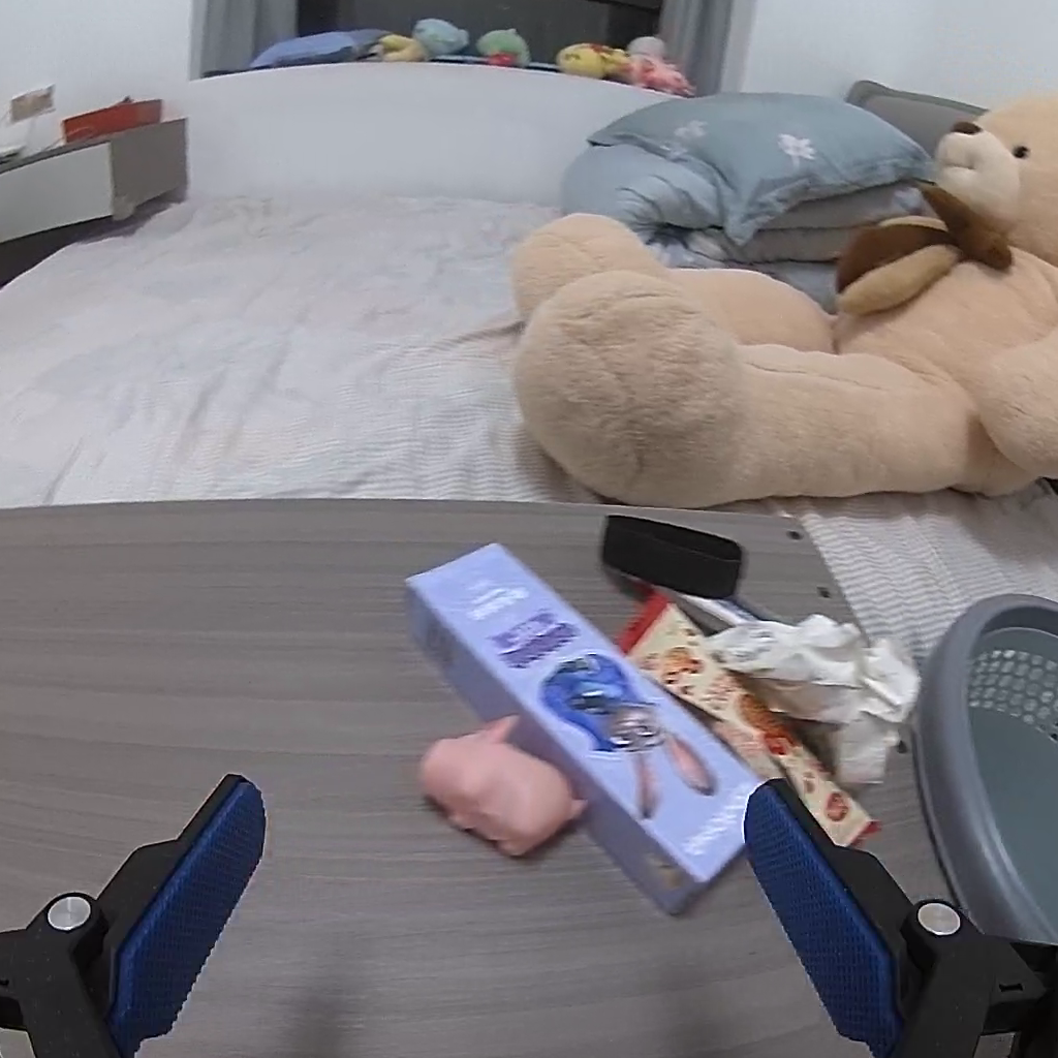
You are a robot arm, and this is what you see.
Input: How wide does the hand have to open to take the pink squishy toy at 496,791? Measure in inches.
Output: I'd say 1.7 in.
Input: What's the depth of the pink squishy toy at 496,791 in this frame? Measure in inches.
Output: 7.2 in or so.
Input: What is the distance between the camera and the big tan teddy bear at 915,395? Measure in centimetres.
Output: About 52.9 cm from the camera.
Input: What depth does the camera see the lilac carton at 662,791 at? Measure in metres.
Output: The lilac carton at 662,791 sits about 0.186 m away.
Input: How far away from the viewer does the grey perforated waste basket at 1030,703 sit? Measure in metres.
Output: Its depth is about 0.322 m.
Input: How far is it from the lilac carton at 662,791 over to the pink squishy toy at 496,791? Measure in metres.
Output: I get 0.051 m.
